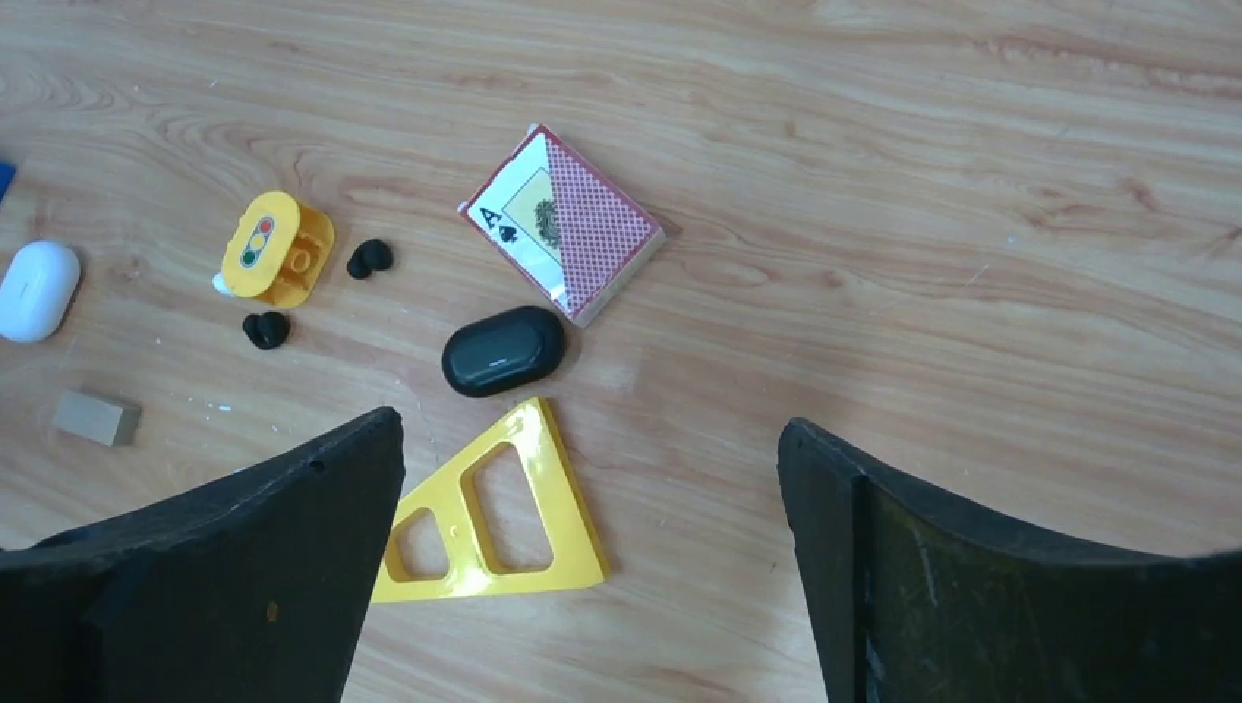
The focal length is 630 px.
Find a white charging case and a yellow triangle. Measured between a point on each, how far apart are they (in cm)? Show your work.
White charging case: at (44, 270), depth ≈ 39.4 cm
Yellow triangle: at (476, 577), depth ≈ 30.9 cm
Difference in the image plane ≈ 33.5 cm
Depth difference = 39.4 - 30.9 = 8.5 cm
Straight-line distance = sqrt(difference in the image plane^2 + depth difference^2) = sqrt(33.5^2 + 8.5^2) = 34.6 cm
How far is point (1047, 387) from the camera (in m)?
0.282
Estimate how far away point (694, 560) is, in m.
0.303
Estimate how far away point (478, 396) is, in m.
0.327
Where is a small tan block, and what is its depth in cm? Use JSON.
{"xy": [97, 418], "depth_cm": 37.9}
